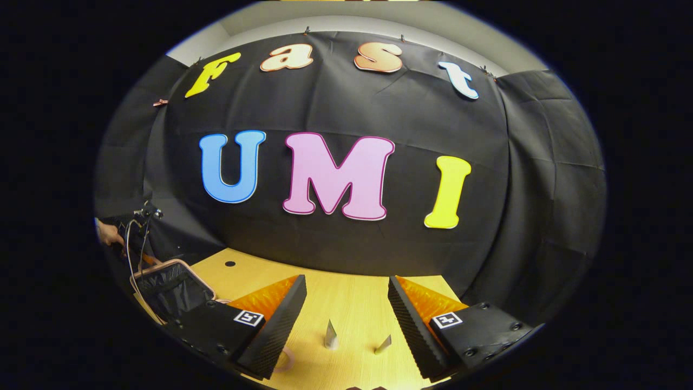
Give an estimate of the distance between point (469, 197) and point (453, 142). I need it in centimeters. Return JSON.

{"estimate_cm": 24.4}

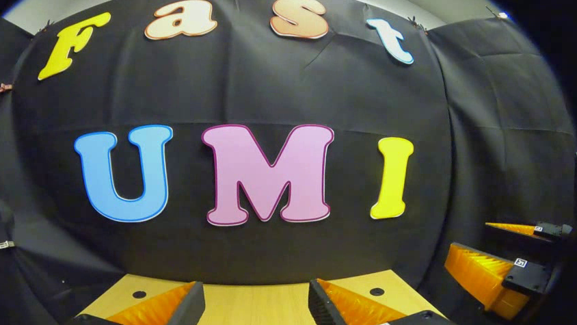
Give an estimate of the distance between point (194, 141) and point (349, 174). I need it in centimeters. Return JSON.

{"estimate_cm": 45.5}

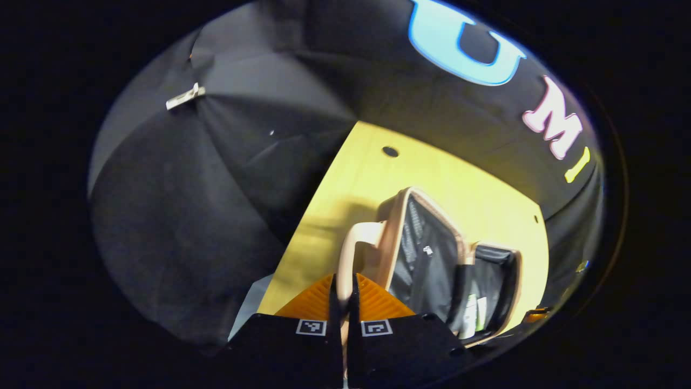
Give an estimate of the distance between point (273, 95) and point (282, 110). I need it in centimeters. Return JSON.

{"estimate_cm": 6.5}

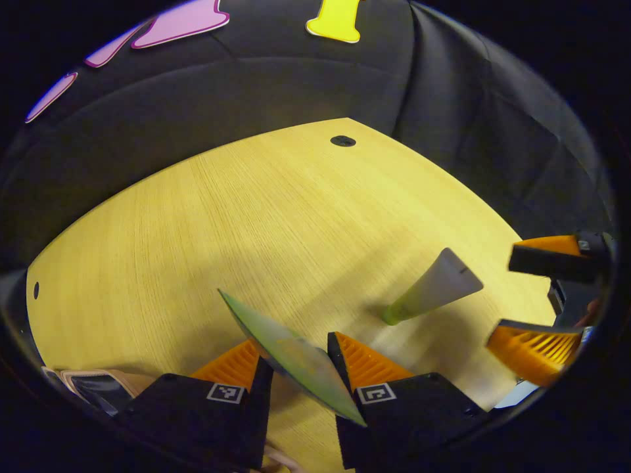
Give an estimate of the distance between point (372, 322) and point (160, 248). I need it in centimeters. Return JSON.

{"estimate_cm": 28.8}

